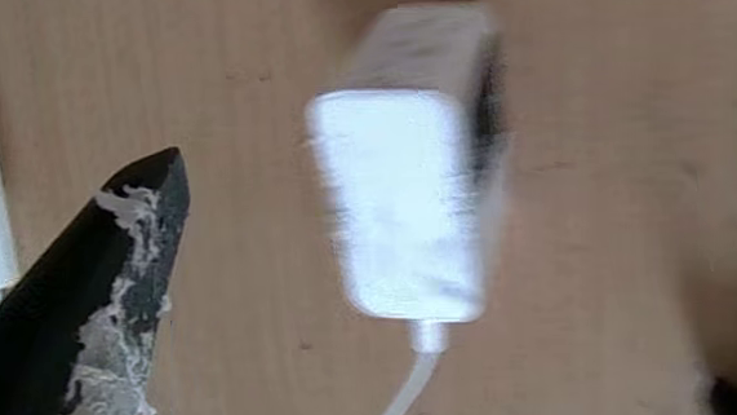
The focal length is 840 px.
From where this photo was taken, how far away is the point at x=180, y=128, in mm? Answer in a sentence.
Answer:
It's about 265 millimeters away.
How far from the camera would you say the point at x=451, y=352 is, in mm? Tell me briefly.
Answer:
Around 260 millimeters.
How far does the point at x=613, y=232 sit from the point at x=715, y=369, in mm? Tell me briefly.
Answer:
Roughly 49 millimeters.
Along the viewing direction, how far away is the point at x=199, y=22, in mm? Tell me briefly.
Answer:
Depth: 253 millimeters.
